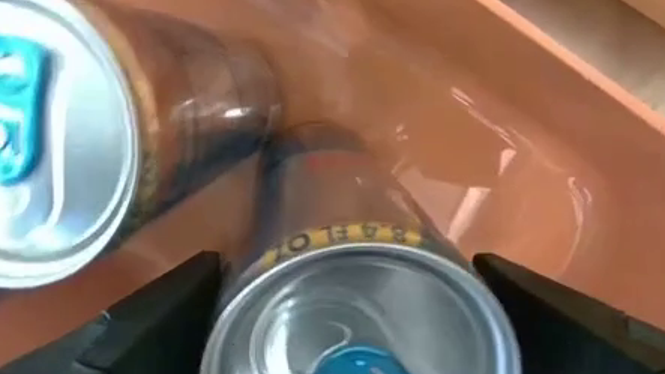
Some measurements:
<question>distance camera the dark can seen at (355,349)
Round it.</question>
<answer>3 inches</answer>
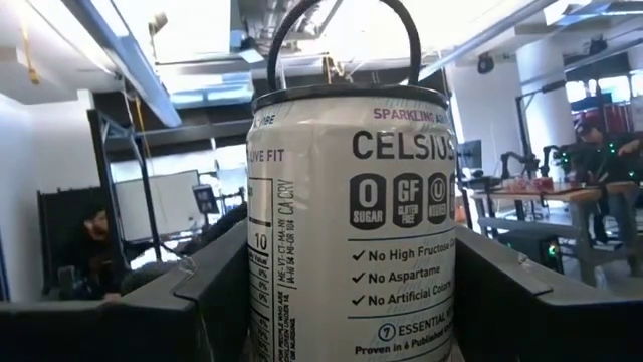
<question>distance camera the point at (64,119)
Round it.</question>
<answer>163 inches</answer>
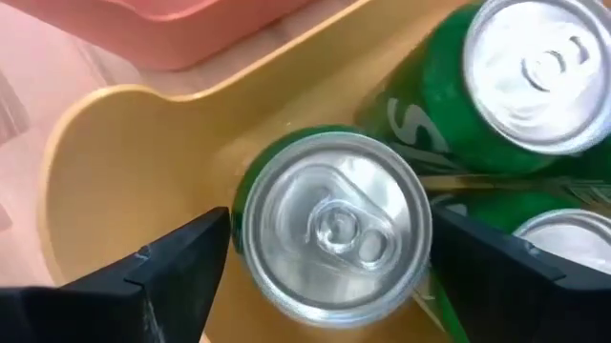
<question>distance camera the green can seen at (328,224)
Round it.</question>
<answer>3 inches</answer>
